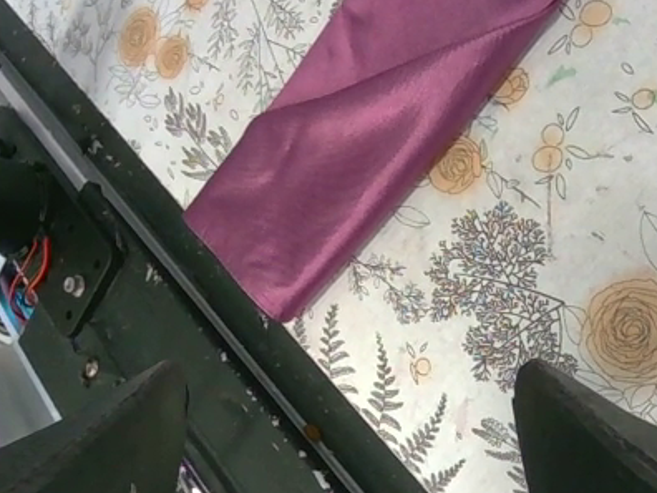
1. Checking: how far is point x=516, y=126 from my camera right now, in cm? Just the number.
30.2
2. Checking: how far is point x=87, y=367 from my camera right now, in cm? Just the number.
44.1
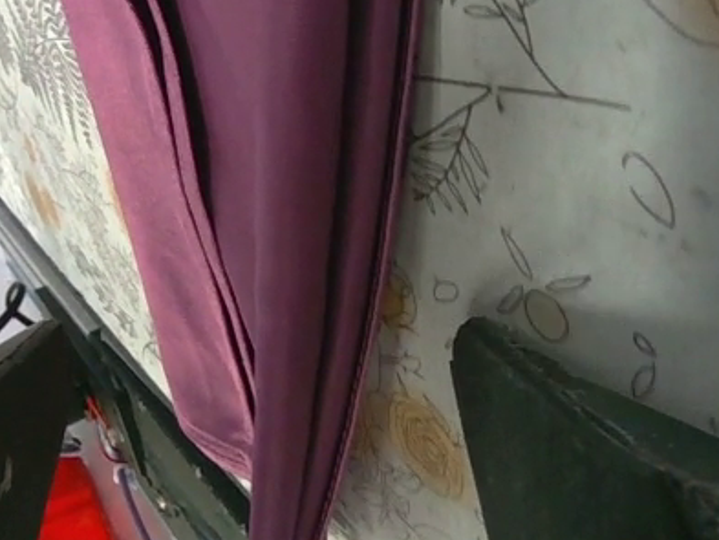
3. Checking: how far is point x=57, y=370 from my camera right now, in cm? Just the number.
13.3
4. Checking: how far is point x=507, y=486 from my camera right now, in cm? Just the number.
12.2
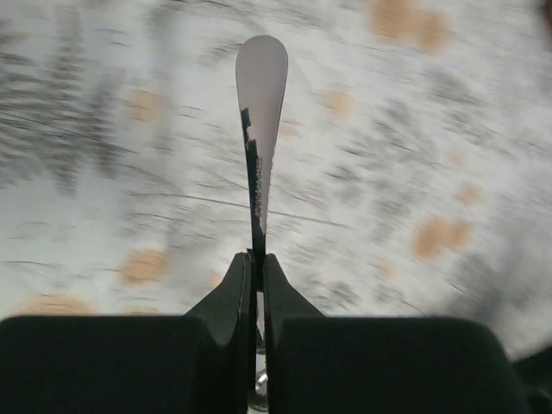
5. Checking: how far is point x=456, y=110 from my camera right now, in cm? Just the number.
27.9
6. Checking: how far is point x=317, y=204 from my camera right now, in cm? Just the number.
23.5
